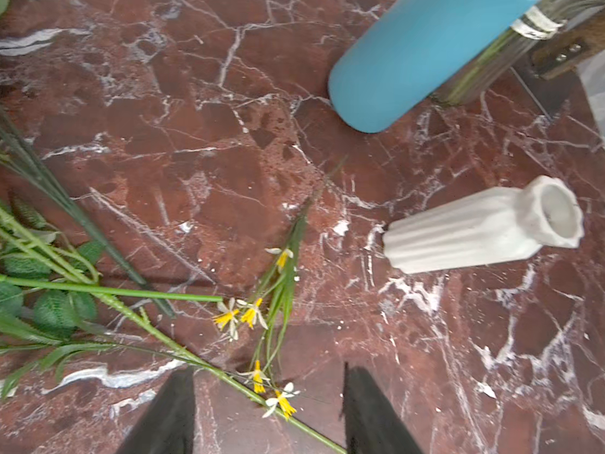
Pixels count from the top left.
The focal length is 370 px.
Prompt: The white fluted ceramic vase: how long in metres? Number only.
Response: 0.18

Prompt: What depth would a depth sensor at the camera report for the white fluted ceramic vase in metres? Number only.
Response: 0.31

